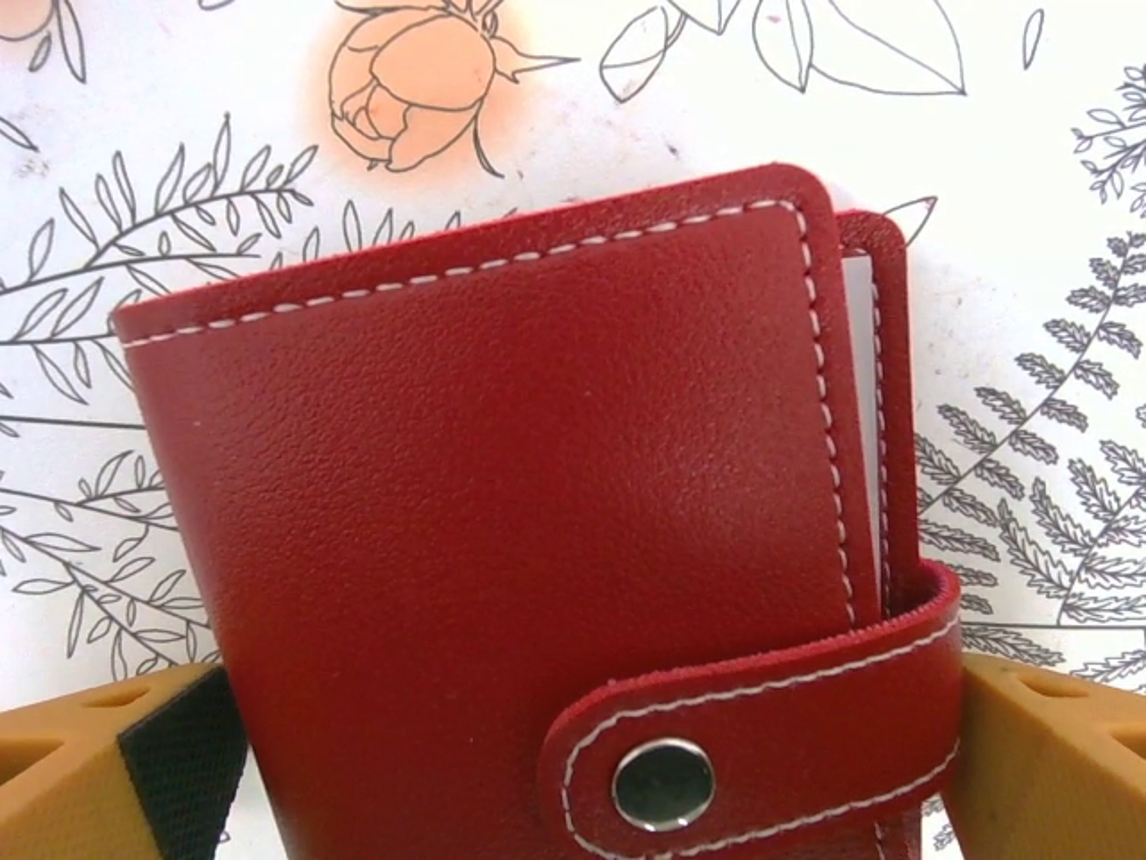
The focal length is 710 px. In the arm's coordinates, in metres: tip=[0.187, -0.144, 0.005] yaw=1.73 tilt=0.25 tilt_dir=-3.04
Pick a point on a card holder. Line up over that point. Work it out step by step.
Card holder: pixel (520, 520)
Going straight down, the gripper lands at: (579, 693)
Error right in the picture ~ -0.005 m
Error up in the picture ~ 0.031 m
Picture right, in the arm's axes = (cos(yaw), sin(yaw)) = (cos(1.73), sin(1.73)) = (-0.159, 0.987)
Picture up, in the arm's axes = (-sin(yaw), cos(yaw)) = (-0.987, -0.159)
Move = error right * picture right + error up * picture up = -0.005 * (-0.159, 0.987) + 0.031 * (-0.987, -0.159) = (-0.030, -0.010) m
Target = tip + move = (0.187, -0.144) + (-0.030, -0.010) = (0.157, -0.154) m
Length of the move = sqrt((-0.030)**2 + (-0.010)**2) = 0.032 m
Lined up before the move (within 0.02 m)? 0.032 >= 0.02, so no
